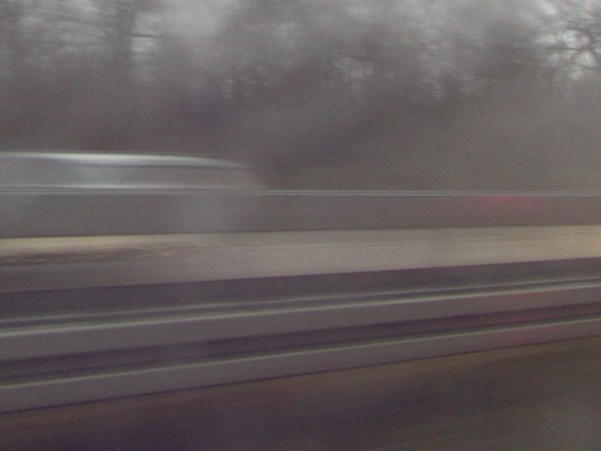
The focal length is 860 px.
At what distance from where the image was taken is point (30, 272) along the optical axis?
3.97 m

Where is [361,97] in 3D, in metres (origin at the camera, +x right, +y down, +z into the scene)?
(3.28, -6.85, 47.79)

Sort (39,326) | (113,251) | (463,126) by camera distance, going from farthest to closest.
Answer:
(463,126) > (113,251) > (39,326)

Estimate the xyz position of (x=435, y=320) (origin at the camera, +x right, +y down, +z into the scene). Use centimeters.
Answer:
(70, 48, 467)

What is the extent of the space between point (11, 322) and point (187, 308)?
85cm

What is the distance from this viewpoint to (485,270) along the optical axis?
19.7 ft

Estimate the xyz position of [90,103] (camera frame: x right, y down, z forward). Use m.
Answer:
(-7.92, -4.41, 31.39)

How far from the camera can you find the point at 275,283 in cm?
491

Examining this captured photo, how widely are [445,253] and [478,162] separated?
37.0m

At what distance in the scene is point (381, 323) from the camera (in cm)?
441

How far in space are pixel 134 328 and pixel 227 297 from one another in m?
0.77

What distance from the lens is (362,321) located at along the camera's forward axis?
432 cm

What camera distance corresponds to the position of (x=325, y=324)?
420 centimetres

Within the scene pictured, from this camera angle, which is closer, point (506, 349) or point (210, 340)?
point (210, 340)

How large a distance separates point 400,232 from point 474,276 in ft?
3.21

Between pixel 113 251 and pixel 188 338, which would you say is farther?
pixel 113 251

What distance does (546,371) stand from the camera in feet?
20.0

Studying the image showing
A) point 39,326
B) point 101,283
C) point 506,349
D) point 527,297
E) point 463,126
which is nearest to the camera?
point 39,326

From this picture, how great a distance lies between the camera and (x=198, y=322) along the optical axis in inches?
147

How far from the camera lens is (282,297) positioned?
472cm

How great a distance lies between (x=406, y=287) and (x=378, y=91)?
4330 centimetres

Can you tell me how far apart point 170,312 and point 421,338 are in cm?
140
